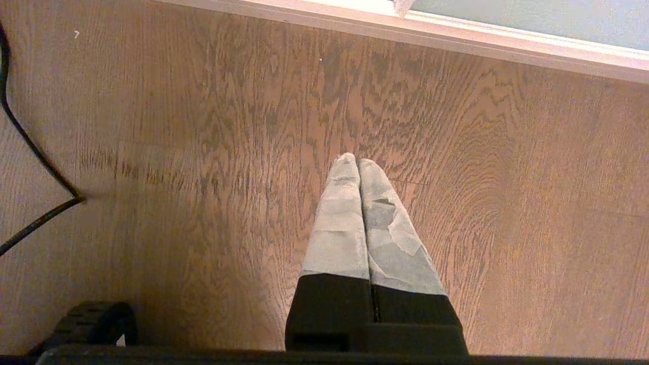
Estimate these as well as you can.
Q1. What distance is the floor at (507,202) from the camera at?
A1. Depth: 57.1cm.

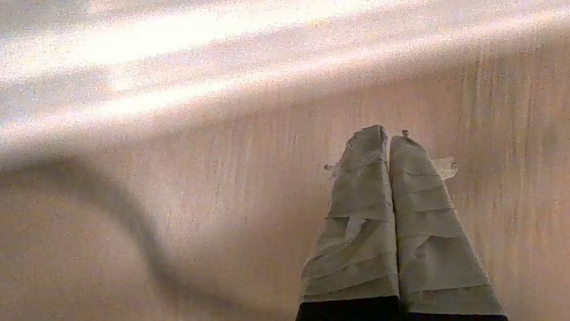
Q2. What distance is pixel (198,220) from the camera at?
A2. Depth: 42.2cm.

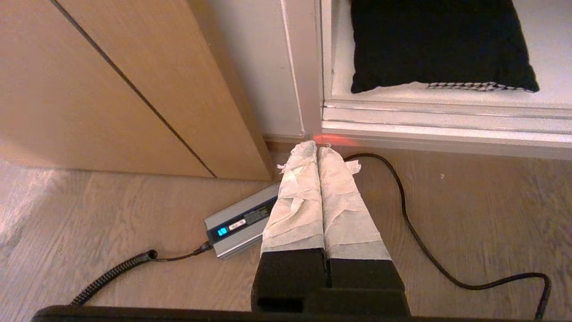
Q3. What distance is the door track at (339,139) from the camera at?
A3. Depth: 79.7cm.

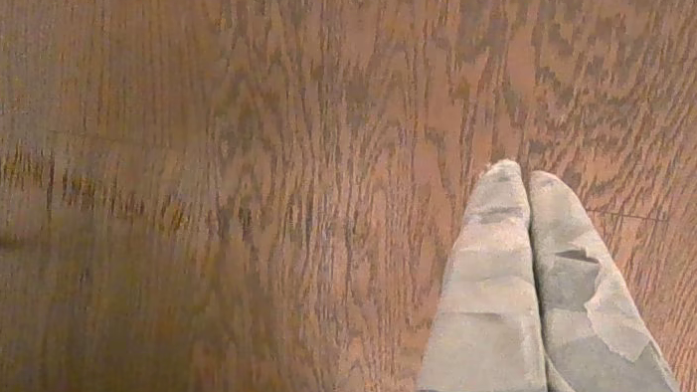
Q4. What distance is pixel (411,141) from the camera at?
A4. Depth: 54.0cm.

